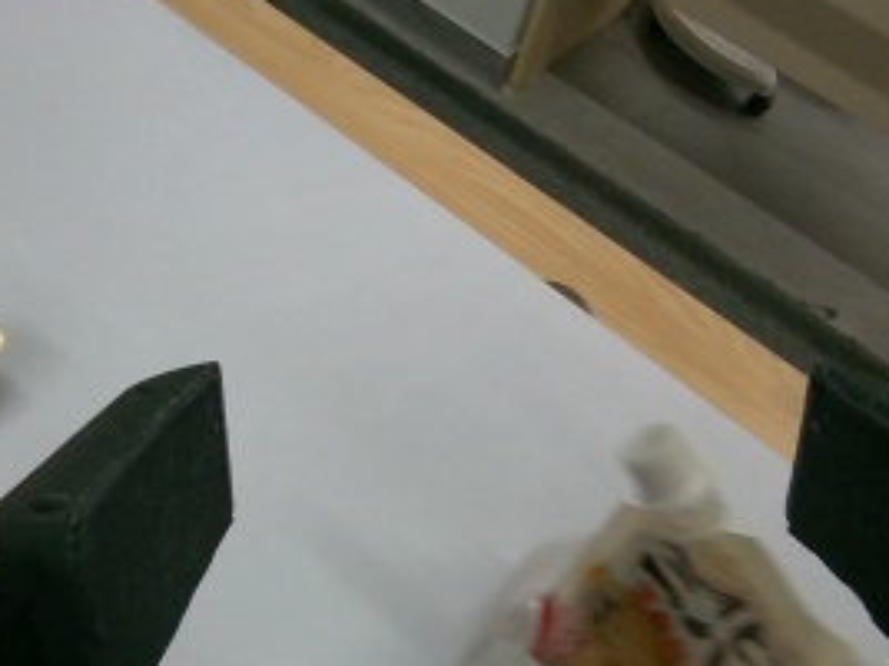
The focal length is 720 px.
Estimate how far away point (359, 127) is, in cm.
50.0
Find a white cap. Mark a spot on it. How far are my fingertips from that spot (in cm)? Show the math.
Where the fingertips would meet: at (503, 409), depth ≈ 11.2 cm
White cap: at (675, 485), depth ≈ 18.1 cm
Ahead = object depth - fingertip depth = 18.1 - 11.2 = 6.9 cm
Right of the fingertips ≈ 4.9 cm
Down from the fingertips ≈ 2.4 cm
Total distance = √(ahead² + right² + down²) = √(6.9² + 4.9² + 2.4²) = 8.8 cm
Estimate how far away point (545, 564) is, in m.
0.330
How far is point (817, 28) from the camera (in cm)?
118.1
